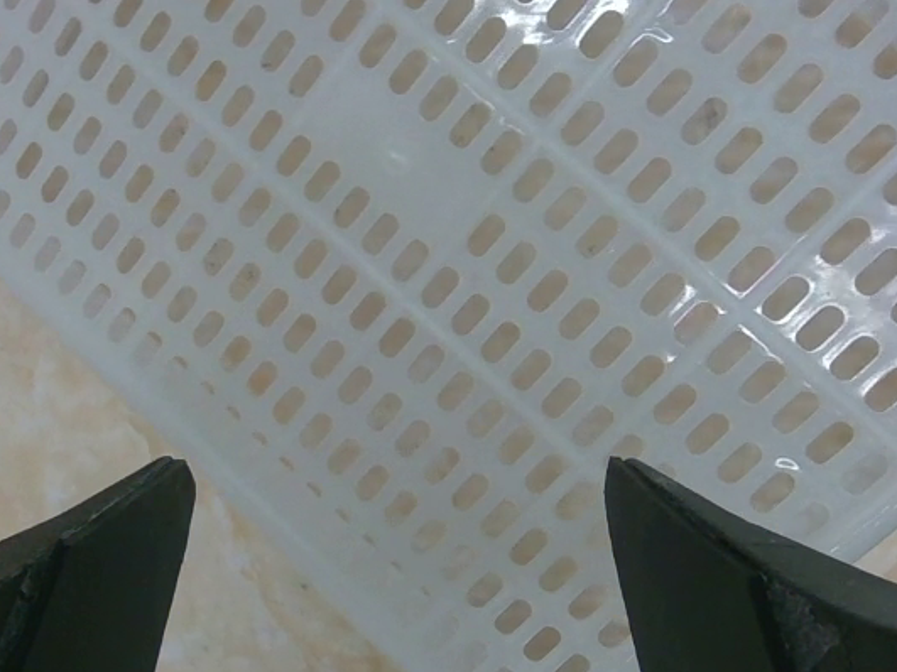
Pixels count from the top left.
Projected onto the approach axis, the distance from the fingertips to the perforated basket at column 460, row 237 comes to 2.0 in.
In the left-right direction, the perforated basket is displaced from the claw by 0.6 in to the right.
